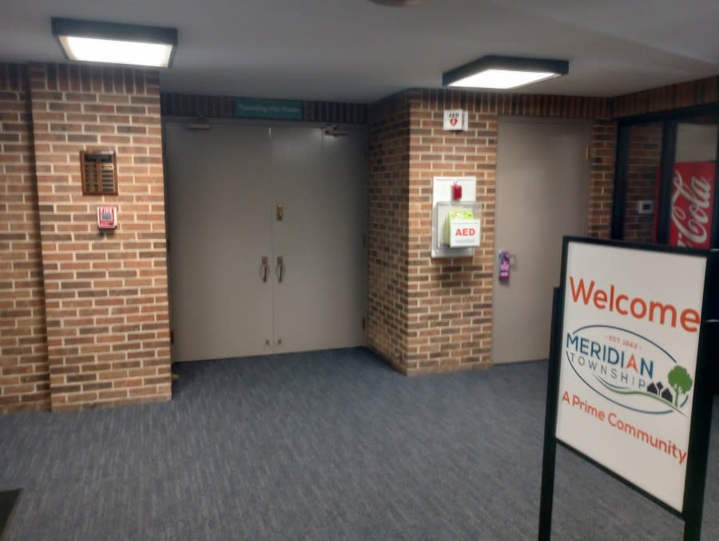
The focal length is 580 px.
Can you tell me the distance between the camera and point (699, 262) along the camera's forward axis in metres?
1.70

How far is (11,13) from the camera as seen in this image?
2.99 m

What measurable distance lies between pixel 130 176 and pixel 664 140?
15.5 feet

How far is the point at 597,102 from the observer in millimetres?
5672

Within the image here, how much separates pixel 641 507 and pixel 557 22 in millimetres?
2677

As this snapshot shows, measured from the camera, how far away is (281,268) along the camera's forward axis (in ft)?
19.9

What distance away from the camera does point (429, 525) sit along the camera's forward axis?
9.90 ft

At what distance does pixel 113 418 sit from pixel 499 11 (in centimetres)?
382

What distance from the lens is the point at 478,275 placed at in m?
5.52

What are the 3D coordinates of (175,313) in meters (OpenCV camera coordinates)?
(-1.82, 0.43, 5.75)

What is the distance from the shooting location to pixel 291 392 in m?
5.02

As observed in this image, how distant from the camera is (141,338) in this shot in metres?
4.61

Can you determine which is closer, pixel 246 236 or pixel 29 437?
pixel 29 437

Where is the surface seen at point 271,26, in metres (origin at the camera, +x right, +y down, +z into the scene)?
(-0.48, -1.33, 3.17)

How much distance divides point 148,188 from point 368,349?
2.94 metres

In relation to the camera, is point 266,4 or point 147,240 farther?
point 147,240

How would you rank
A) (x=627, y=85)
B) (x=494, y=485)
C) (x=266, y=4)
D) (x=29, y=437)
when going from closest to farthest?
(x=266, y=4)
(x=494, y=485)
(x=29, y=437)
(x=627, y=85)

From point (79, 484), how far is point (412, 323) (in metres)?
2.98

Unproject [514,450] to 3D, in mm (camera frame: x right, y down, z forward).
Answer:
(1041, 1211, 3918)

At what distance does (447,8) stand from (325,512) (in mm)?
2681

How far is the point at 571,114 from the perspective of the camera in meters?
5.62

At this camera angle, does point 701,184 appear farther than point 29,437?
Yes

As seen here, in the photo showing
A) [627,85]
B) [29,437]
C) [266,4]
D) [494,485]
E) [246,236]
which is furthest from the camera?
[246,236]
